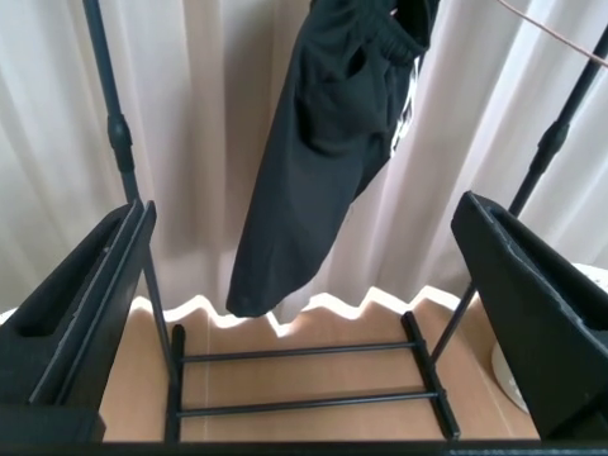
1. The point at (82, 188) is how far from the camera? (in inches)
about 39.9 in
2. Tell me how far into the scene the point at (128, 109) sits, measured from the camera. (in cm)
about 87.3 cm
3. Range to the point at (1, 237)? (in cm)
about 110.2 cm
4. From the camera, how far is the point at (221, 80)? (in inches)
about 34.7 in
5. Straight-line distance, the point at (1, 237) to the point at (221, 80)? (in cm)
about 78.8 cm
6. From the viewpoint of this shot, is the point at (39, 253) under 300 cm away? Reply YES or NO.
YES
